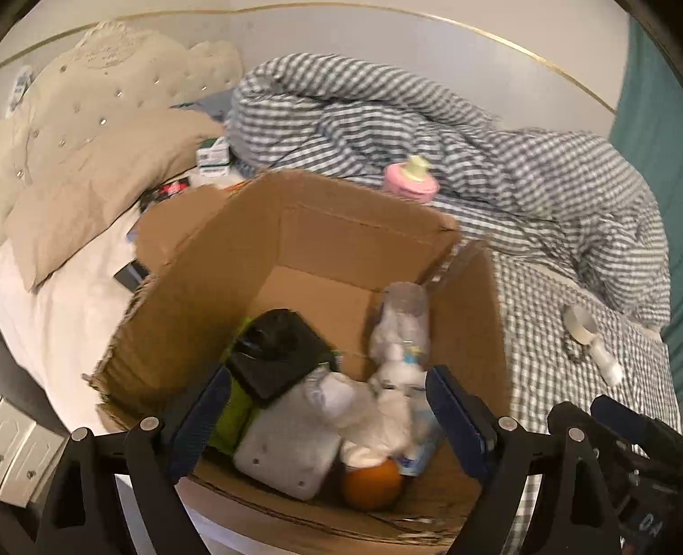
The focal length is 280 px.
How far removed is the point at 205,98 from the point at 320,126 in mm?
791

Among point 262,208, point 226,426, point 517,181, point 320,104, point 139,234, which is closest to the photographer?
point 139,234

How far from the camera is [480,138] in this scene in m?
0.438

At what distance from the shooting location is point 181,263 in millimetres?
178

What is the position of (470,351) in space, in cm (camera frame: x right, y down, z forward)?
(11.0, 6.2, 21.2)

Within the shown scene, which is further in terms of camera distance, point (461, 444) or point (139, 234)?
point (139, 234)

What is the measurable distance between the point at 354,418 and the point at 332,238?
21.7 cm

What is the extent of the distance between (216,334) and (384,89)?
19.22 inches

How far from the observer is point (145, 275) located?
340 mm

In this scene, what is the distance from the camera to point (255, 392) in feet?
0.541

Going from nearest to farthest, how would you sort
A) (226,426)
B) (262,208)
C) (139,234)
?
(139,234) → (226,426) → (262,208)

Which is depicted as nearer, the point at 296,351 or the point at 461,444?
the point at 461,444

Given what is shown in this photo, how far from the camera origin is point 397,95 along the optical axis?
43.5cm

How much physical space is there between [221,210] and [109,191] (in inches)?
17.10

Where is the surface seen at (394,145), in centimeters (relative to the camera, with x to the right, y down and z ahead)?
(10.0, -24.7, 46.8)

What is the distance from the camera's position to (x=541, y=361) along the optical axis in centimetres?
32.9

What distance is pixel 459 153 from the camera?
43.3 cm

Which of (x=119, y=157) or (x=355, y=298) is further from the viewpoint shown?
(x=119, y=157)

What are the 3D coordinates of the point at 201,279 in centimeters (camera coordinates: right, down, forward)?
(-11.6, 0.1, 20.9)

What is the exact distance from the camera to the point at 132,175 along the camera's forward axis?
1.447 ft

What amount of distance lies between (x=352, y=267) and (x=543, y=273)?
46.0 cm

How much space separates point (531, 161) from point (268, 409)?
543mm

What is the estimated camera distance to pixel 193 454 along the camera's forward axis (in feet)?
0.210
